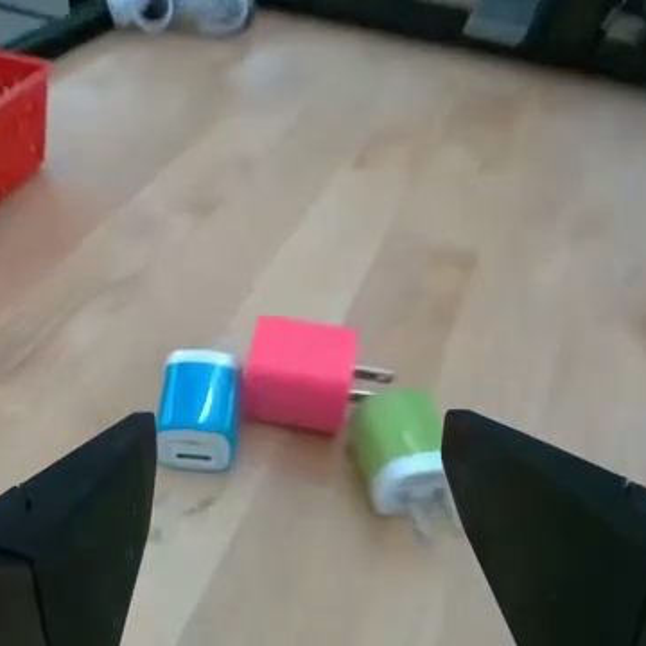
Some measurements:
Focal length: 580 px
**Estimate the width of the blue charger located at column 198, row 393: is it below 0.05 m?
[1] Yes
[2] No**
1

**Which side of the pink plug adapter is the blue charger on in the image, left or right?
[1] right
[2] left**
2

